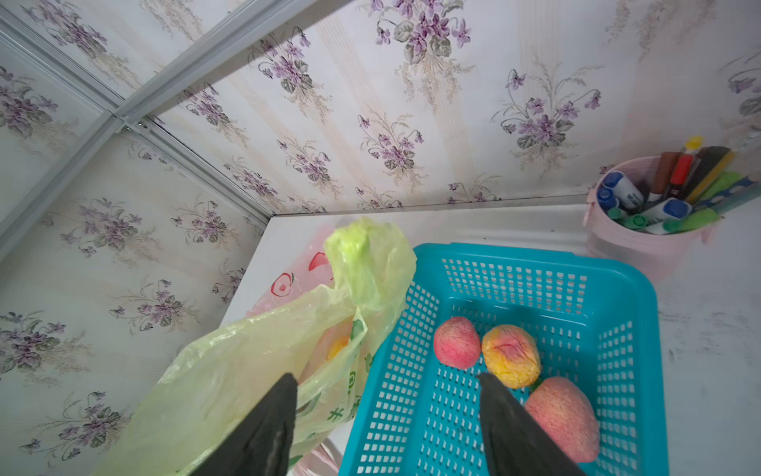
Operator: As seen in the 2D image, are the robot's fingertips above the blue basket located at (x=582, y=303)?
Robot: Nope
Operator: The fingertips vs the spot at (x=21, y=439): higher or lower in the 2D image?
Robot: Higher
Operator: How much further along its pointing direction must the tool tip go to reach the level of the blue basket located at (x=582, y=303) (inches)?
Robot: 7.6 inches
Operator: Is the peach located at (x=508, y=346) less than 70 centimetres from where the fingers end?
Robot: Yep
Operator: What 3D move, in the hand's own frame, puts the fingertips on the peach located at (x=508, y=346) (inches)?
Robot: Right 5.8 inches / down 6.3 inches / forward 6.6 inches
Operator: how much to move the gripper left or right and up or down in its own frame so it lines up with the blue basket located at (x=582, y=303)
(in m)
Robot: Right 0.238 metres / down 0.122 metres
